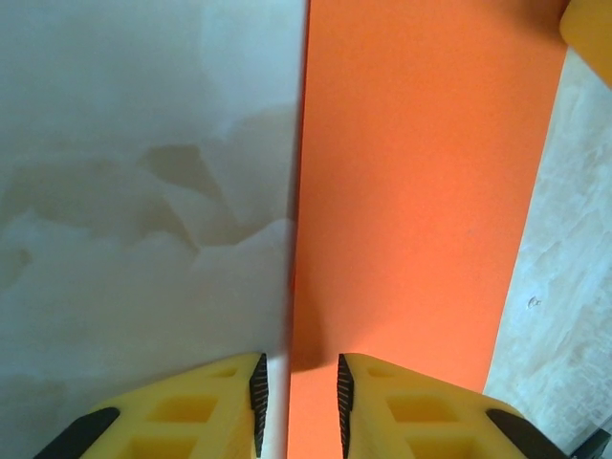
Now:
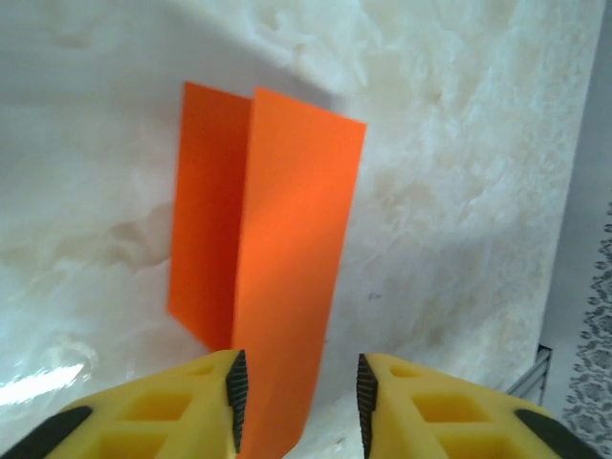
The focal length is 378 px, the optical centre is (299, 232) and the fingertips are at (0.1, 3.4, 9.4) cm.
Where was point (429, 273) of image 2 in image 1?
[599, 271]
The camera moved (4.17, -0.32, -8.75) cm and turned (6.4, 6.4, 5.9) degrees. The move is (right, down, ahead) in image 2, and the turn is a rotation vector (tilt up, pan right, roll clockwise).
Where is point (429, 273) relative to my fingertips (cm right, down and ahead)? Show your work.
Match in image 1: (599, 271)
Lens distortion: small
With the camera's turn undone = (599, 271) rotated by (-6.4, -6.4, -5.9) degrees = (543, 282)
Disparity in x = 543 - 429 = 114 px
Pixels from centre = 543 - 299 = 244 px
Depth = (focal length * move right - pixels from centre * move ahead) / disparity = (378 * 4.17 - 244 * (-8.75)) / 114 = (1576.26 - (-2135)) / 114 = 3711.26 / 114 = 32.6 cm
Right of the camera = (x - centre x) * depth / focal length = (429 - 299) * 32.6 / 378 = 11.2 cm
Down from the camera = (y - centre y) * depth / focal length = (273 - 232) * 32.6 / 378 = 3.5 cm
From the fingertips = (right, down, depth) - fingertips = (11.2, 3.5, 32.6) - (0.1, 3.4, 9.4) = (11.1, 0.1, 23.2) cm
Is that point where the fingertips would close? no
